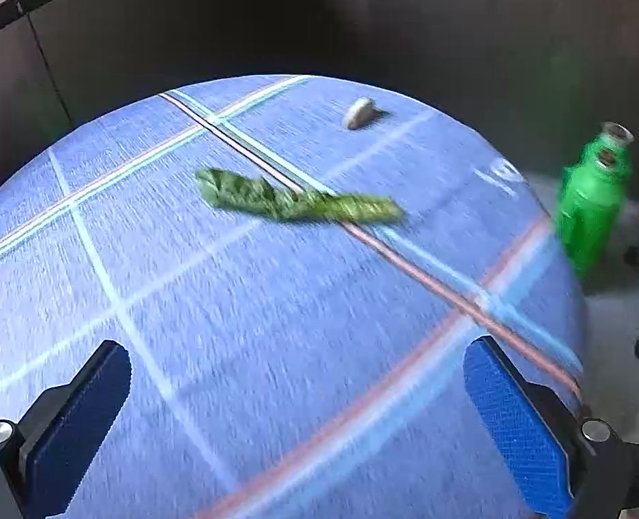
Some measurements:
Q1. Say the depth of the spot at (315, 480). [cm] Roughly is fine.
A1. 18 cm.

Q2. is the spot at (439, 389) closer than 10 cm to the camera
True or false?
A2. false

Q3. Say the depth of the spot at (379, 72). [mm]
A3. Estimated at 1041 mm.

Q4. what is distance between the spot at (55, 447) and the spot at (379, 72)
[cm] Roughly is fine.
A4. My estimate is 114 cm.

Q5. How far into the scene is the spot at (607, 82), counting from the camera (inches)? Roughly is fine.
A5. Looks like 30 in.

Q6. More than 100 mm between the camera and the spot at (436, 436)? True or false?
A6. true

